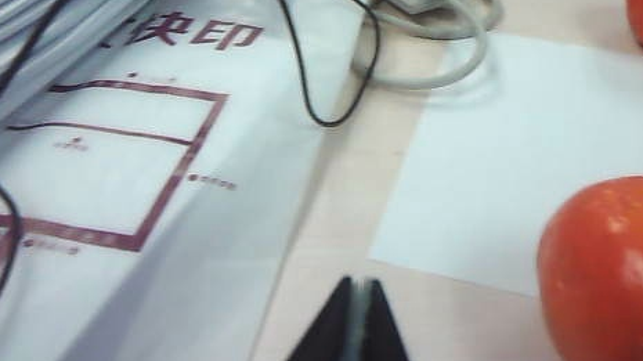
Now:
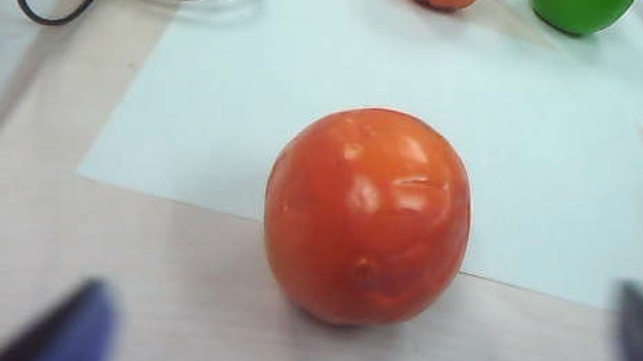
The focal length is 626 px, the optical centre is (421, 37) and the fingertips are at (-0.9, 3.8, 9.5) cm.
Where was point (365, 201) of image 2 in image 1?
[641, 276]
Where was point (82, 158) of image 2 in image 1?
[371, 243]
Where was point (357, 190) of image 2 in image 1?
[630, 265]
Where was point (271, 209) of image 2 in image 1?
[545, 287]
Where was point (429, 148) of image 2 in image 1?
out of view
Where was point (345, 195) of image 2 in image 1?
[618, 271]
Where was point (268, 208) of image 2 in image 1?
[542, 285]
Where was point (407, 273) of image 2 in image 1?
out of view
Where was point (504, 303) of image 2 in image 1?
out of view
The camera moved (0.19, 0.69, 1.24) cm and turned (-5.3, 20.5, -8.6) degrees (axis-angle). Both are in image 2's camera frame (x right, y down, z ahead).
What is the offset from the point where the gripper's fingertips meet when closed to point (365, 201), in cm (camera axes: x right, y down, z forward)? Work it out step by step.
In image 1: (641, 276)
Lens distortion: small, but the parallax is too slight for a reliable depth
Depth by eye ≈ 19.9 cm
Right of the camera = (x - centre x) · depth / focal length = (365 - 421) · 19.9 / 626 = -1.8 cm
Down from the camera = (y - centre y) · depth / focal length = (201 - 37) · 19.9 / 626 = 5.2 cm
From the fingertips = (right, down, depth) - fingertips = (-1.8, 5.2, 19.9) - (-0.9, 3.8, 9.5) = (-0.9, 1.4, 10.4) cm
Between the fingers? no
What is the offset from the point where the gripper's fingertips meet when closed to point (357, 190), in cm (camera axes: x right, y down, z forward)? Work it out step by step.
In image 1: (630, 265)
Lens distortion: small, but the parallax is too slight for a reliable depth
Depth by eye ≈ 20.1 cm
Right of the camera = (x - centre x) · depth / focal length = (357 - 421) · 20.1 / 626 = -2.1 cm
Down from the camera = (y - centre y) · depth / focal length = (190 - 37) · 20.1 / 626 = 4.9 cm
From the fingertips = (right, down, depth) - fingertips = (-2.1, 4.9, 20.1) - (-0.9, 3.8, 9.5) = (-1.2, 1.1, 10.6) cm
Between the fingers? no
